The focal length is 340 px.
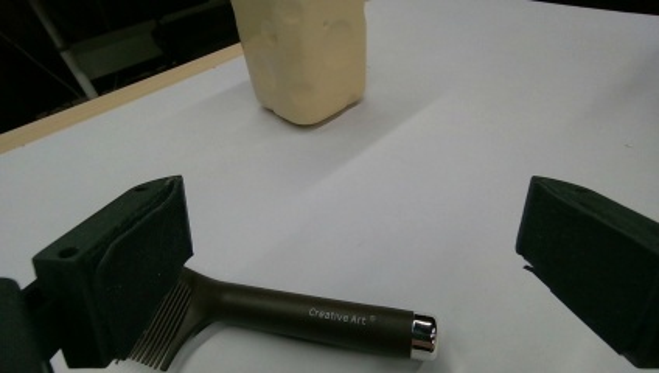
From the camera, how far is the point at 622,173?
21.5cm

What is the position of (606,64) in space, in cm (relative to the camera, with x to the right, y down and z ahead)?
(26.6, -11.7, 32.1)

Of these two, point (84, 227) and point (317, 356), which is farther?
point (317, 356)

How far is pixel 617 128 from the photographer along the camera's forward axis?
0.25 meters

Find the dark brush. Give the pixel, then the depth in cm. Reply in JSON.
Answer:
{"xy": [311, 316], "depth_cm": 14.7}

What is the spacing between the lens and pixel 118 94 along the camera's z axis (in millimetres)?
418

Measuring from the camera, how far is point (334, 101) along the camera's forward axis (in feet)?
0.91

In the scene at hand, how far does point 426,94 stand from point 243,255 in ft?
0.72

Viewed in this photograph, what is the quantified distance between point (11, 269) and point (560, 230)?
276 millimetres

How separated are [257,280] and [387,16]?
16.78 inches

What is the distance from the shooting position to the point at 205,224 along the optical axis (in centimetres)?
21.4

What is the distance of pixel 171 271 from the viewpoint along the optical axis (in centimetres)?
8.4

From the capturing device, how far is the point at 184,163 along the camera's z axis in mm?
263

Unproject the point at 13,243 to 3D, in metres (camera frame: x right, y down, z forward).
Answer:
(-0.204, 0.036, 0.215)

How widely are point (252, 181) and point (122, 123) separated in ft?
0.56

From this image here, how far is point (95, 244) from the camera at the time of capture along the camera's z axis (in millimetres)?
61

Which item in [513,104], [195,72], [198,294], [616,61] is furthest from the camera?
[195,72]

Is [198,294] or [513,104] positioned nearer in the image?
[198,294]
